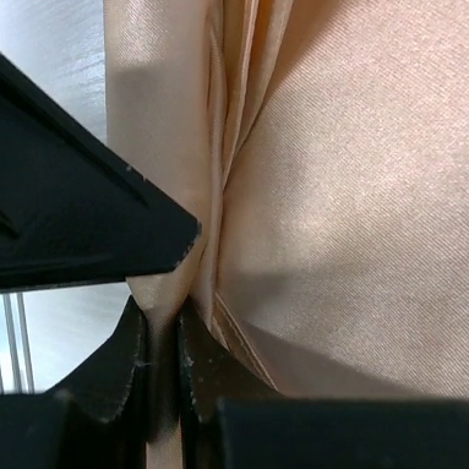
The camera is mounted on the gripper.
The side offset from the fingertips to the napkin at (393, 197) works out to 0.049 m to the right.
